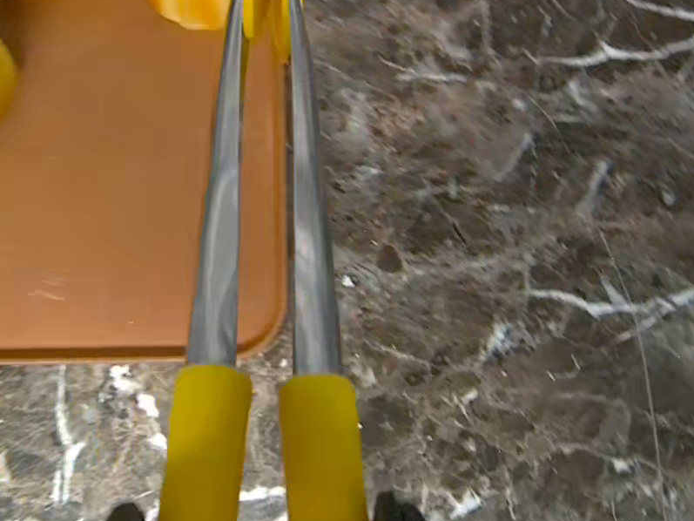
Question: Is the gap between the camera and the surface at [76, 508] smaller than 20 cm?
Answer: no

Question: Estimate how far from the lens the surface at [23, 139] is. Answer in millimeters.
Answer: about 341 mm

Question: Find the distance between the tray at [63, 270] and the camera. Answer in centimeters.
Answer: about 33.5 cm

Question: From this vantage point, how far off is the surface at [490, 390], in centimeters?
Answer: about 38.1 cm

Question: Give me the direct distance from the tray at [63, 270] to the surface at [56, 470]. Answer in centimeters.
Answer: about 10.5 cm

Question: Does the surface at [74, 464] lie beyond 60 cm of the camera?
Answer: no

